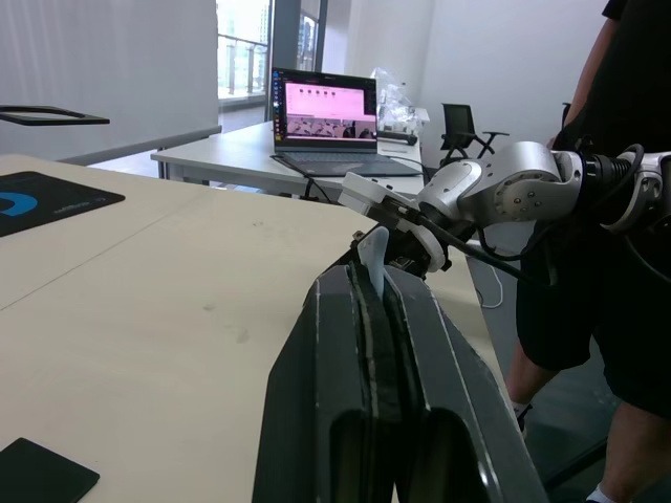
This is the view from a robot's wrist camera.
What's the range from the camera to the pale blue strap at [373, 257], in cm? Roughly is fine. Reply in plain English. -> In camera coordinates, the pale blue strap at [373, 257] has a depth of 8 cm.
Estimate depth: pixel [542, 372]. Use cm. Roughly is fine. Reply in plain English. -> The z-distance from the camera to pixel [542, 372] is 99 cm.
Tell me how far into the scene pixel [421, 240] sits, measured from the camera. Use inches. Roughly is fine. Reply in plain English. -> From the lens, pixel [421, 240] is about 13 in away.
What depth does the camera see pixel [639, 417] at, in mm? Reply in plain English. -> In camera coordinates, pixel [639, 417] has a depth of 795 mm.
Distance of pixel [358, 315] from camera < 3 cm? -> no
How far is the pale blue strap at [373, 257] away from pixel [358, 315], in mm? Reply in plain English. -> The distance from the pale blue strap at [373, 257] to pixel [358, 315] is 17 mm.
